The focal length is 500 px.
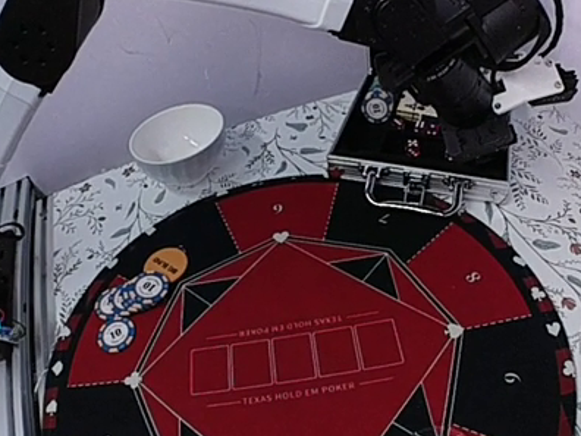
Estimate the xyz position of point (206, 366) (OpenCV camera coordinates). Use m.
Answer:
(-0.076, 0.129, 0.422)

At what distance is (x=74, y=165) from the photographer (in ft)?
2.311

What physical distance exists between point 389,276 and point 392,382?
0.111 metres

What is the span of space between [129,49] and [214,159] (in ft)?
0.695

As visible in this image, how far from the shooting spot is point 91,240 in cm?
56.2

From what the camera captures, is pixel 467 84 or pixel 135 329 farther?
pixel 135 329

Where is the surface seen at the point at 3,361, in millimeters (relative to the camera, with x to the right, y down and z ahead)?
(-306, 143, 453)

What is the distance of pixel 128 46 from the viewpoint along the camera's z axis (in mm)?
627

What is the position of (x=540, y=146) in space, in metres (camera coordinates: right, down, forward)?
(0.318, -0.097, 0.581)

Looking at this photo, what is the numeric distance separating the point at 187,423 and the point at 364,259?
22.9 cm

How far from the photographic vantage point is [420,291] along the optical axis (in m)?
0.447

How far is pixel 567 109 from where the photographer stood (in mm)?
621

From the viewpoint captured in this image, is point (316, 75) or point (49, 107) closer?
point (49, 107)

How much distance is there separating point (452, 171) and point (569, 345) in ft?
0.735

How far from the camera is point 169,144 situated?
24.08 inches

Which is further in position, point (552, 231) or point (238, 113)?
point (238, 113)

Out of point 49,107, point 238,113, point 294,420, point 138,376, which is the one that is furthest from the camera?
point 238,113

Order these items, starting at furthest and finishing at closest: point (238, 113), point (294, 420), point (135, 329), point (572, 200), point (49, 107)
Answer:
point (238, 113)
point (49, 107)
point (572, 200)
point (135, 329)
point (294, 420)

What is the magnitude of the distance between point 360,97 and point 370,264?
0.257 metres

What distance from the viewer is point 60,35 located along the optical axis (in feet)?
1.007

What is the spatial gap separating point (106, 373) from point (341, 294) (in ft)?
0.765

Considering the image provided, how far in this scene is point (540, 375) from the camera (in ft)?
1.205

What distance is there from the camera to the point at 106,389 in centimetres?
41.6
